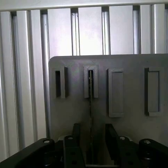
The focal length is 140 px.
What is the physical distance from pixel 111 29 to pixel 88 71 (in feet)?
0.231

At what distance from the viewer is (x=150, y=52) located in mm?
178

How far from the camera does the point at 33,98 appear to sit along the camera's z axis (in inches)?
7.21

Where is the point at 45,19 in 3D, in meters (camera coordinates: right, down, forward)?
(-0.051, -0.085, 0.182)

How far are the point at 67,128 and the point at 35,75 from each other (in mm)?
80

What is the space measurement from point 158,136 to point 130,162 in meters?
0.120

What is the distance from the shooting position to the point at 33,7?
17.7cm

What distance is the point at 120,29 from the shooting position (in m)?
0.177

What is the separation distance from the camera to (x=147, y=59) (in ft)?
0.557

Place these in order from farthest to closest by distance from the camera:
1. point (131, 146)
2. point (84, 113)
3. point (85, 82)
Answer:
1. point (84, 113)
2. point (85, 82)
3. point (131, 146)

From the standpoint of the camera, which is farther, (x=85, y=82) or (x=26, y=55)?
(x=26, y=55)

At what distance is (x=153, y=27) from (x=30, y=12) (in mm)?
161

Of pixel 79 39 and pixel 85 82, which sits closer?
pixel 85 82

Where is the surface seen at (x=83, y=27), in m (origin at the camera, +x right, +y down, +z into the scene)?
(0.000, -0.073, 0.178)

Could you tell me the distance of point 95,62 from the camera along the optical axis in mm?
171

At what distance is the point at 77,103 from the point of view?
173 mm

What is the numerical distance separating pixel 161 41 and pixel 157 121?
10.2cm

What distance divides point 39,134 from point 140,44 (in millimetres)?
180

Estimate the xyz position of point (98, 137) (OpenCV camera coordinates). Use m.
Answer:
(0.018, 0.068, 0.174)

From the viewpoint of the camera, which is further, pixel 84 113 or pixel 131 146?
pixel 84 113

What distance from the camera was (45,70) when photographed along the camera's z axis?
0.182m

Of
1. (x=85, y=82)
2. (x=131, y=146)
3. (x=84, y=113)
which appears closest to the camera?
(x=131, y=146)

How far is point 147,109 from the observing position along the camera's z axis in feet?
0.552
